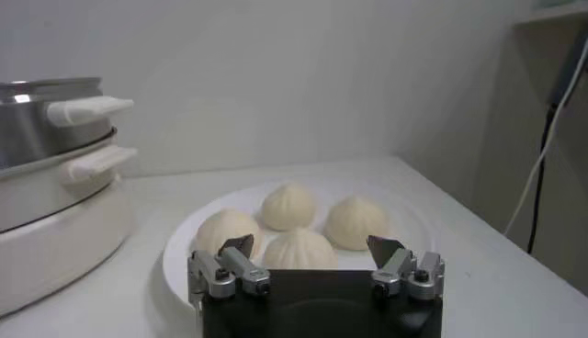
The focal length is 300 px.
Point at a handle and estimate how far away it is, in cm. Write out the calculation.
Location: (78, 112)
Edges: (47, 116), (132, 104)
Span in the image = √((132 - 47)² + (116 - 104)²) = 86 px
Physical span ≈ 9.1 cm
Distance from the camera = focal length · physical span / span in the image = 300 · 9.1 / 86 = 31.7 cm
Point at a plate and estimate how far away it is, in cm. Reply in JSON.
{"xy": [411, 230], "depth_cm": 38.0}
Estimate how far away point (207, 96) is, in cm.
65.1
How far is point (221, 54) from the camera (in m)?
0.62
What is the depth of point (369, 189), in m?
0.51
